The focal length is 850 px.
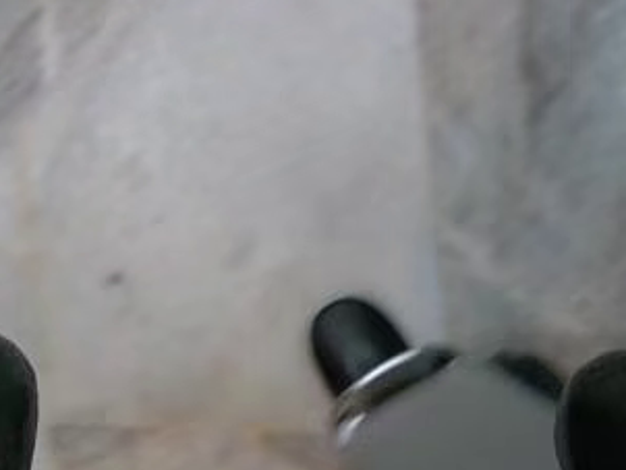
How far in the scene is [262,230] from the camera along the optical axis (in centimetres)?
63.6

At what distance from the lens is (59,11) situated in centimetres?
63.8

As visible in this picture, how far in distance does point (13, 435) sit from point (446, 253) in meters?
0.56

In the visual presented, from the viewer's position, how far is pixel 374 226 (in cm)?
63.7

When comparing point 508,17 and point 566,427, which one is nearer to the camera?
point 566,427

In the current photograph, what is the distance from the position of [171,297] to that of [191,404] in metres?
0.08

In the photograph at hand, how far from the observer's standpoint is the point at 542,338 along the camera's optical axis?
0.64m

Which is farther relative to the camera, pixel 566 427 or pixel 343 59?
pixel 343 59

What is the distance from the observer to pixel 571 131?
641mm

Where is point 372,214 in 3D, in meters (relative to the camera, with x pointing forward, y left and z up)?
(0.637, -0.043, 0.014)

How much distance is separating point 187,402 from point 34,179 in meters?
0.21

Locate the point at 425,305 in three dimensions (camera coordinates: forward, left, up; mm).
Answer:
(636, -83, -54)

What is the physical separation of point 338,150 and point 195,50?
129mm

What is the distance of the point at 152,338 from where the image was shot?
0.63m

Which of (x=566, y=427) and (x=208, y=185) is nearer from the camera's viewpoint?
(x=566, y=427)

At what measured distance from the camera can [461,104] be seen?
0.64m

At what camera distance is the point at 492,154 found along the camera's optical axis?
0.64m

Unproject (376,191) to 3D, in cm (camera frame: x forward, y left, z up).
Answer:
(63.8, -4.6, 3.1)

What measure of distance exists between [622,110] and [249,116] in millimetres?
271

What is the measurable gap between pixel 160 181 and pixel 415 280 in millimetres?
205

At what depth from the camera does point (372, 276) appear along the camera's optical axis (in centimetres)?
63.6
